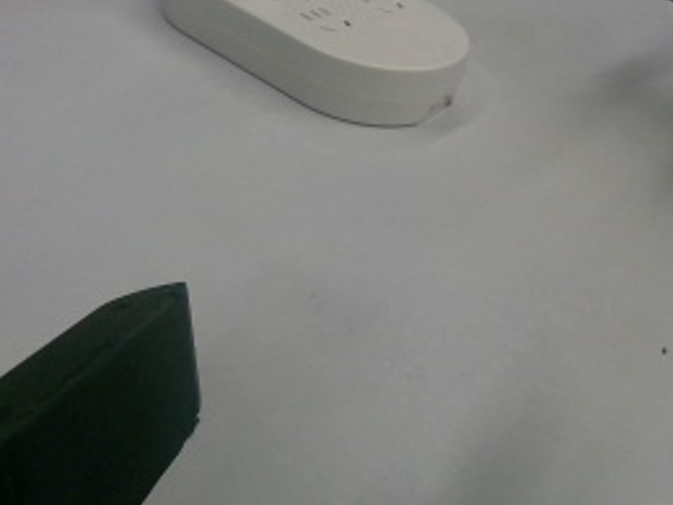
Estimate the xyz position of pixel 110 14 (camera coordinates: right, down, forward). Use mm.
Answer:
(-115, -123, 310)

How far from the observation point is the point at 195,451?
0.500 feet

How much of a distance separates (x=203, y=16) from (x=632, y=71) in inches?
10.92

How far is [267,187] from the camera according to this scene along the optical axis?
23.0 cm

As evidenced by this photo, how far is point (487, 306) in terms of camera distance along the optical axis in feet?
0.652

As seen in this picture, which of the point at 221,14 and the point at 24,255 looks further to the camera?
the point at 221,14

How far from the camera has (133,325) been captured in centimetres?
7.7

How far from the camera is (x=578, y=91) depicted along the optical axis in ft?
1.077

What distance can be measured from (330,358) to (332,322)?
0.014 m

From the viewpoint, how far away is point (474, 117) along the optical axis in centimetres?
29.0

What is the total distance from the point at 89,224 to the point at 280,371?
0.287ft

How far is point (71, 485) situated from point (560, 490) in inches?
5.30

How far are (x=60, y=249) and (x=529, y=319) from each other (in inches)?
6.31

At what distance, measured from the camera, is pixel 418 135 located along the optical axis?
270 millimetres

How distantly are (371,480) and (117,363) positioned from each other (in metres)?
0.099

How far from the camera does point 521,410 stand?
0.558ft

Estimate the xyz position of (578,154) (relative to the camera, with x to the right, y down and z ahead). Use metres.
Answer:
(0.126, -0.052, 0.280)

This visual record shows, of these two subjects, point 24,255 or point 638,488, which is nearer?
point 638,488

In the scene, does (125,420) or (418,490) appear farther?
(418,490)

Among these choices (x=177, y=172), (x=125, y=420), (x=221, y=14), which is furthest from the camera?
(x=221, y=14)

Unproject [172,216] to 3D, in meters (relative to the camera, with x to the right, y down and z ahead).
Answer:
(-0.058, -0.013, 0.212)

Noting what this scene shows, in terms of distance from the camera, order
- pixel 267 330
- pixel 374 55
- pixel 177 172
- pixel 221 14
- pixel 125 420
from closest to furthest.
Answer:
1. pixel 125 420
2. pixel 267 330
3. pixel 177 172
4. pixel 374 55
5. pixel 221 14

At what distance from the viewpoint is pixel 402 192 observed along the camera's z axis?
0.238 m
